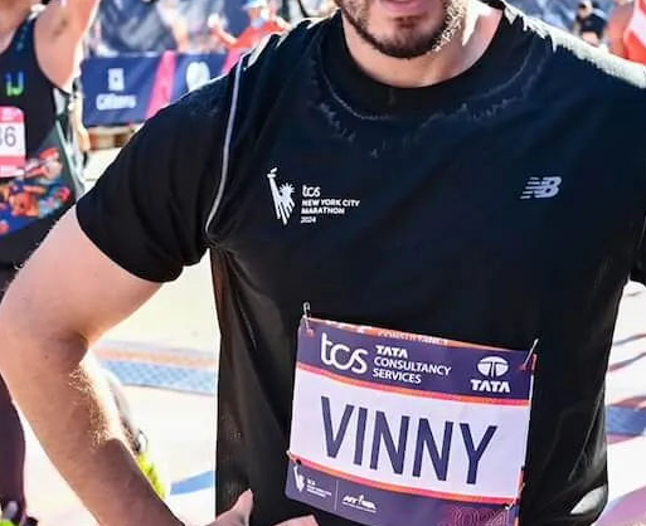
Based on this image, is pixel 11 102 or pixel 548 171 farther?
pixel 11 102

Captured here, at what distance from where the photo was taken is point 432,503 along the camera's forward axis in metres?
1.90

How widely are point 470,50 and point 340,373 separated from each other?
43cm

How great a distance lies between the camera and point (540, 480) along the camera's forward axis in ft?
6.33

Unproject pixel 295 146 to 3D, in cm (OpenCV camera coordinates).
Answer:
(-3, -14, 194)

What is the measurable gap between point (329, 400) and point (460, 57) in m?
0.45

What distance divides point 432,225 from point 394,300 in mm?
100

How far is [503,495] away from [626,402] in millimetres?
5080

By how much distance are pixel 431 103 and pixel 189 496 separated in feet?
12.9

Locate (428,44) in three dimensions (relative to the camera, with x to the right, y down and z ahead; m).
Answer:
(0.13, -0.26, 1.88)

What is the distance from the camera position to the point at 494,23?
2.00 meters

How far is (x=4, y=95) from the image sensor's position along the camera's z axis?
5.11 meters

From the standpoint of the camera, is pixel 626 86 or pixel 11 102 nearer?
pixel 626 86

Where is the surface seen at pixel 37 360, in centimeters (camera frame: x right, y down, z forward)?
(-36, 12, 206)

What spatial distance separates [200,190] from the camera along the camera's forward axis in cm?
199

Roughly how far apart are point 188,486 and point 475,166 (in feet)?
13.4

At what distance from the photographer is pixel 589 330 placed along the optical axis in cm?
193

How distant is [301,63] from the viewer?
2.02 meters

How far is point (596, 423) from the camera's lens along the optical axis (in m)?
2.00

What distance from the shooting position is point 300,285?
6.33ft
